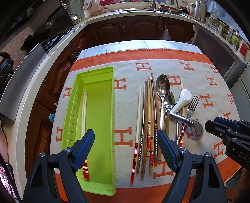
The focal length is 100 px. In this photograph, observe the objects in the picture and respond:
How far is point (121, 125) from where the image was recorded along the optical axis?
217 millimetres

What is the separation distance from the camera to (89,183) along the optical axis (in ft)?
0.505

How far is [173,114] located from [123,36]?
2.938 feet

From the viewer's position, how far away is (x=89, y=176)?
16.5 cm

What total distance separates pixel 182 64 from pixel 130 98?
0.793ft

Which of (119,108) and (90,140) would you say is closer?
(90,140)

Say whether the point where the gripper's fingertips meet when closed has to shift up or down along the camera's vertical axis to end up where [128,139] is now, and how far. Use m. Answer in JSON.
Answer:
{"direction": "down", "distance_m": 0.038}

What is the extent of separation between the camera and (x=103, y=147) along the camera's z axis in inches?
7.77

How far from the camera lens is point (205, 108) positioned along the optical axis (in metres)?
0.202

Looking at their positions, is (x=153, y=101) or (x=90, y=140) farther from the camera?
(x=153, y=101)

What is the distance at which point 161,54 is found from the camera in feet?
1.042

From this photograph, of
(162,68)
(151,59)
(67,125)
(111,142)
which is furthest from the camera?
(151,59)

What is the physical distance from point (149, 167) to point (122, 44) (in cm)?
48.7

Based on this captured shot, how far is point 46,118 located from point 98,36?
2.811ft

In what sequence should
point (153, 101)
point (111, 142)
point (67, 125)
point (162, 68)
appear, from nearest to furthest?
point (111, 142) → point (67, 125) → point (153, 101) → point (162, 68)

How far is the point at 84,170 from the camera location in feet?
0.555

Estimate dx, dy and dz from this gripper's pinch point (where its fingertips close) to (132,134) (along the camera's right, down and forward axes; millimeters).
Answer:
(17, 28, 73)

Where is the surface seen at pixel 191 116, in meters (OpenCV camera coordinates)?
(0.171, 0.028, 0.200)

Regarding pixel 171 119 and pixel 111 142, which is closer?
pixel 111 142

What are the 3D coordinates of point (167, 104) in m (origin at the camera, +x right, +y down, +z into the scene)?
(0.104, -0.005, 0.216)

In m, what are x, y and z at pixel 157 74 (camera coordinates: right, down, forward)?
(0.102, -0.097, 0.272)

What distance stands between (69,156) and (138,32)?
100.8cm

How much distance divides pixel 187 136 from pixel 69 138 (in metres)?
0.278

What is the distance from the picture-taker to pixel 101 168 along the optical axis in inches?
6.87

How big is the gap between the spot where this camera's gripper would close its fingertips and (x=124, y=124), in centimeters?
8.6

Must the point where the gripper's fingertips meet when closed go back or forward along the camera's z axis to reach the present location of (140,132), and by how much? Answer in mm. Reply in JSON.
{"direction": "forward", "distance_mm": 73}

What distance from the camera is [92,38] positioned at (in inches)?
28.95
